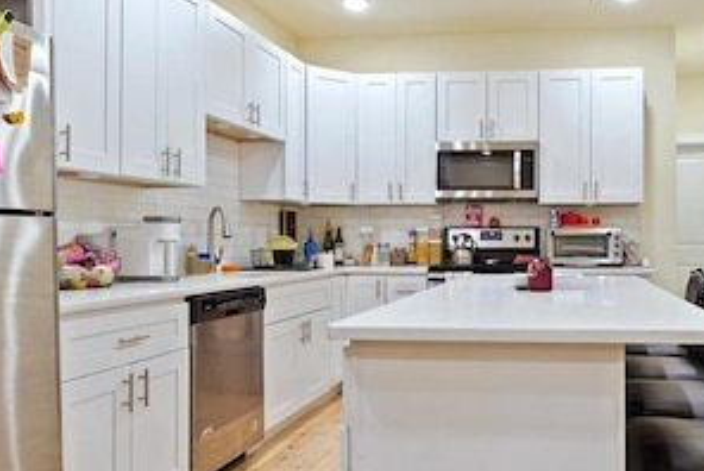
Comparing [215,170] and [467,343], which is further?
[215,170]

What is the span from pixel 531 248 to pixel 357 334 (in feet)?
11.1

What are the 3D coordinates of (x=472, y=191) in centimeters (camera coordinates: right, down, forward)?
(91, -33, 452)

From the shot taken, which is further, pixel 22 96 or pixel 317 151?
pixel 317 151

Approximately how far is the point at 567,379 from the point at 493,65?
397cm

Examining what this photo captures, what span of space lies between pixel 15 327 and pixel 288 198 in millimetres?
2808

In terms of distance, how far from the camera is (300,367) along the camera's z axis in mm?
3798

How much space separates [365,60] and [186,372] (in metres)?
3.22

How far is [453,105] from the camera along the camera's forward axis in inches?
181

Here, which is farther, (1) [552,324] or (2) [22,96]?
(2) [22,96]

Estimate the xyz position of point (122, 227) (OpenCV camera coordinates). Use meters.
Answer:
(-0.99, -0.04, 3.22)

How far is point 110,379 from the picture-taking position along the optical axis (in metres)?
2.41

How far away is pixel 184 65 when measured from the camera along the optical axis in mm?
3353

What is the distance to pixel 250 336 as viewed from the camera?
10.5ft

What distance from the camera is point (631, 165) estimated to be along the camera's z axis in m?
4.18

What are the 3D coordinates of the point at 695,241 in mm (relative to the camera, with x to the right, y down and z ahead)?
(3562, 60, 5807)

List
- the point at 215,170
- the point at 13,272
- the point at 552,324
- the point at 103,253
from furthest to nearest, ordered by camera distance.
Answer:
the point at 215,170 > the point at 103,253 > the point at 13,272 > the point at 552,324

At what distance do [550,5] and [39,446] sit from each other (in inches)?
151

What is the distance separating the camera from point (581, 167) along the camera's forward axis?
14.1 feet

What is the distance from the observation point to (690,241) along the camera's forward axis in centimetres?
582

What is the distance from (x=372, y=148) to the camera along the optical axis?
4817 millimetres

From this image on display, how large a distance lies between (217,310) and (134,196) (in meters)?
0.90

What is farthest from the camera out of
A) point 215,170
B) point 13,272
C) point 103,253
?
point 215,170
